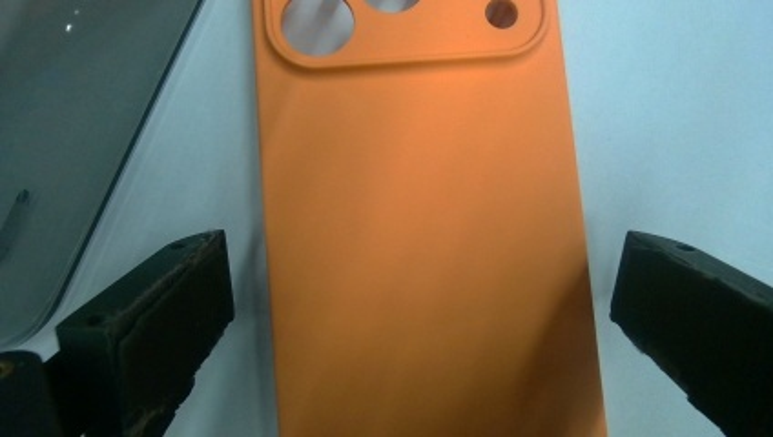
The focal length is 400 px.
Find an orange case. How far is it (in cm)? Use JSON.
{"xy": [432, 312], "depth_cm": 9.1}
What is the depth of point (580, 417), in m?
0.091
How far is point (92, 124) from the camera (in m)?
0.101
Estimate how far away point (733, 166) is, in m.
0.107
